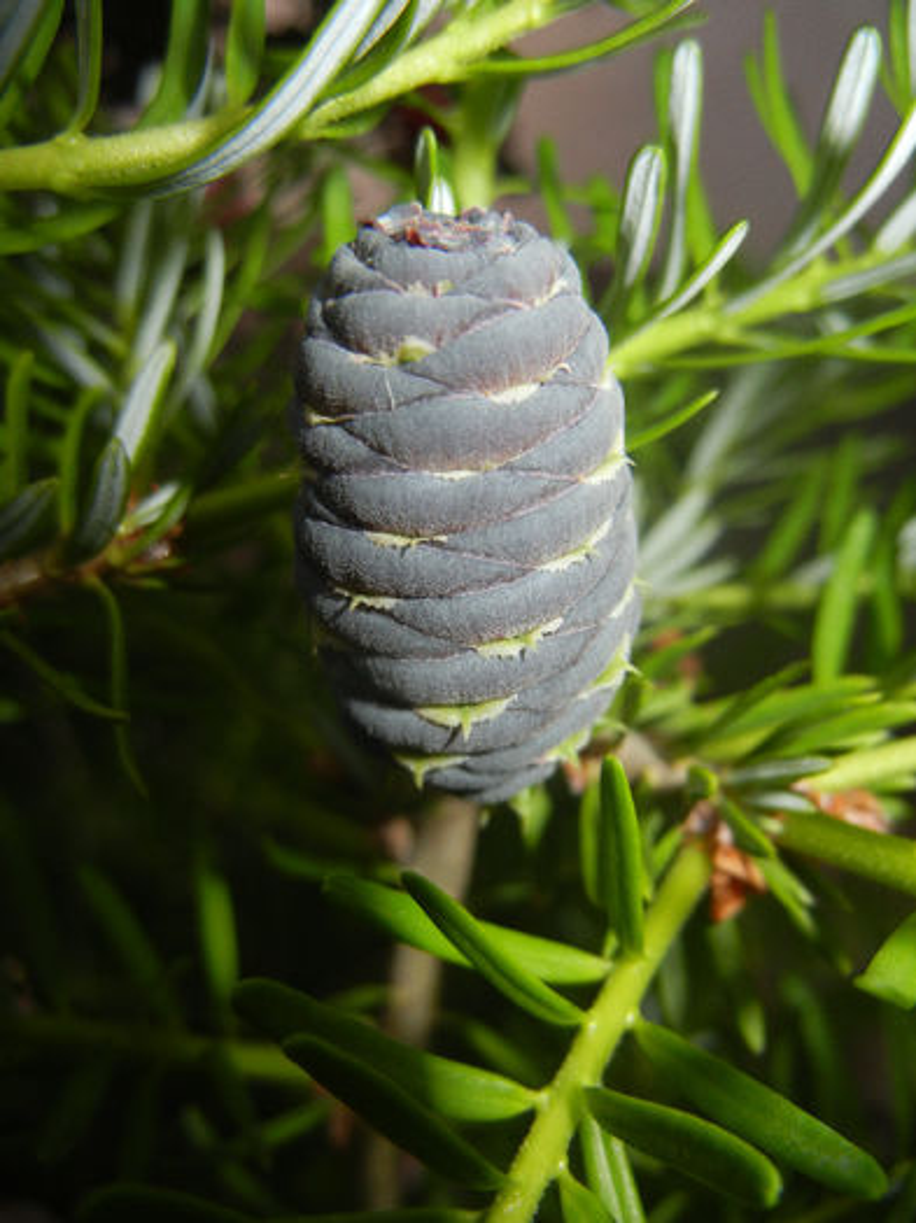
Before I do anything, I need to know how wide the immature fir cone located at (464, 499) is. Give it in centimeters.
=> 2.6 centimeters
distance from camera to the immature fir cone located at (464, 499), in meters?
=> 0.124 meters
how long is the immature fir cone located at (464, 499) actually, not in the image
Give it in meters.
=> 0.046 meters
